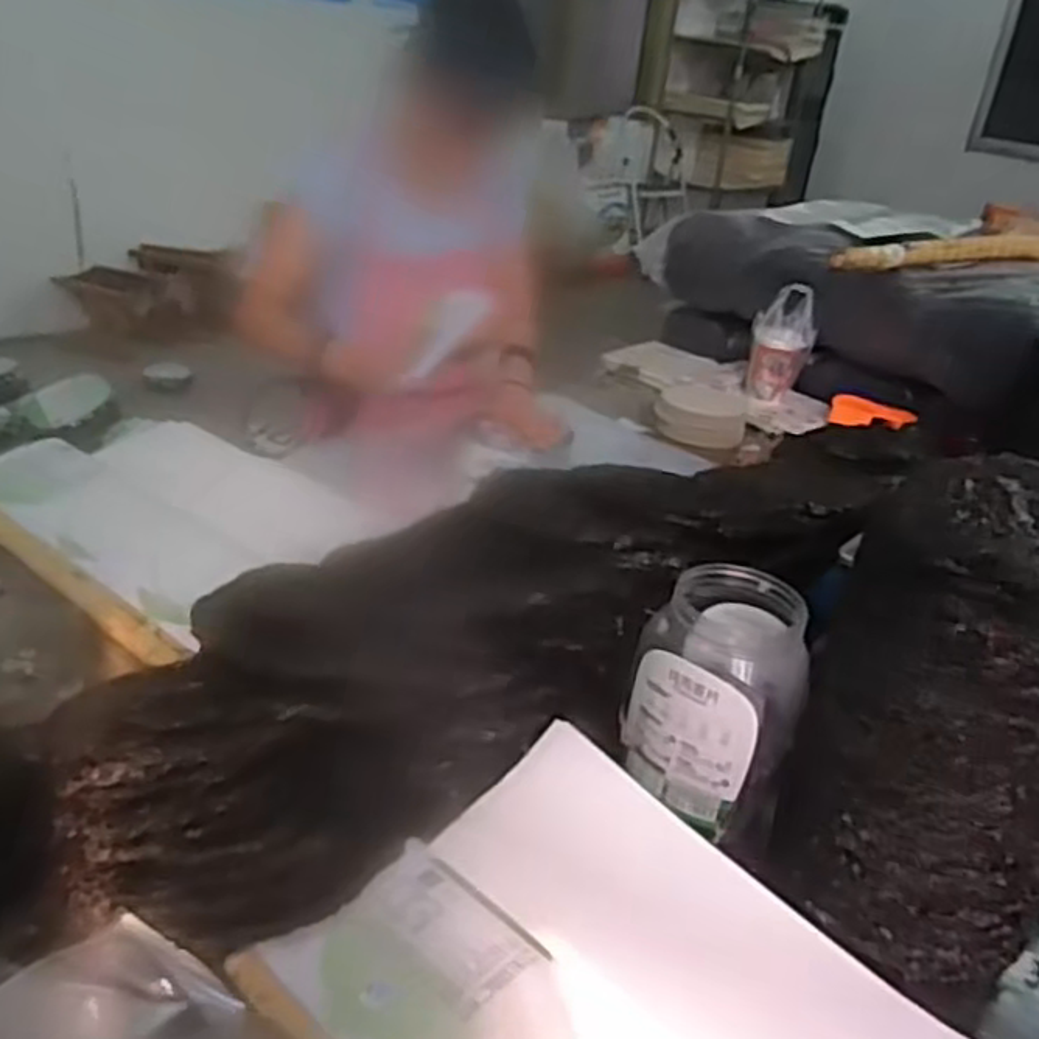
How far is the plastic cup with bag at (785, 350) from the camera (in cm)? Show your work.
Endpoints: (789, 284), (774, 403)
Real size: about 21.5 cm
Size in the image = sqrt((789 - 774)^2 + (403 - 284)^2) = 120 px
Focal length: about 970 px
Depth = focal length * real size / size in the image = 970 * 21.5 / 120 = 173.8 cm
